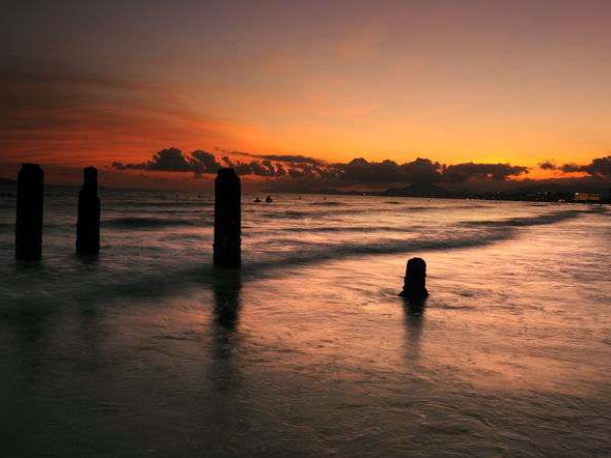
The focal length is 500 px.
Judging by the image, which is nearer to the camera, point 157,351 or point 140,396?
point 140,396

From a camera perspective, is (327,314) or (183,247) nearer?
(327,314)

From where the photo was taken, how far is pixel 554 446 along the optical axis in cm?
477

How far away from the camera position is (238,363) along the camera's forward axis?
7.16 m

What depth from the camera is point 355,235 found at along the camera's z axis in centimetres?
3618

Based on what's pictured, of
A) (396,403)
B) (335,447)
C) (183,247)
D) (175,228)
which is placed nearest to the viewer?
(335,447)

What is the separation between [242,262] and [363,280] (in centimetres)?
584

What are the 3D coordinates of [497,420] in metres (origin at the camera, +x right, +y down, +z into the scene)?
(2.04, 2.04, 5.32)

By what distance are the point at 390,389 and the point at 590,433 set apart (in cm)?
217

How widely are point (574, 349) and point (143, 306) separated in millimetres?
8692

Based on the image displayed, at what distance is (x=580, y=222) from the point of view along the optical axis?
55188 millimetres

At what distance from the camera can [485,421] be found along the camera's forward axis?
5279 mm

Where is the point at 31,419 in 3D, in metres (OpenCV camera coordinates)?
(-2.86, 1.99, 5.23)

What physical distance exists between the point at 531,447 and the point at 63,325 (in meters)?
8.19

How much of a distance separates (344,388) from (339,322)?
3.52 meters

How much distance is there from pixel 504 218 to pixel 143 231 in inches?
2107

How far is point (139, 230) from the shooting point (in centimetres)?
3754

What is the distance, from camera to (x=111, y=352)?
7542mm

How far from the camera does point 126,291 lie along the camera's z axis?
517 inches

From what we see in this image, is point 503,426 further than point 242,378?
No

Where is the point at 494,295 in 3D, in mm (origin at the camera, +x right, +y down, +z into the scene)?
(4830, 1714, 12768)

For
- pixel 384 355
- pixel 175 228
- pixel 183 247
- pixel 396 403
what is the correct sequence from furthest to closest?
1. pixel 175 228
2. pixel 183 247
3. pixel 384 355
4. pixel 396 403

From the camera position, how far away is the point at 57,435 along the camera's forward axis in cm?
488
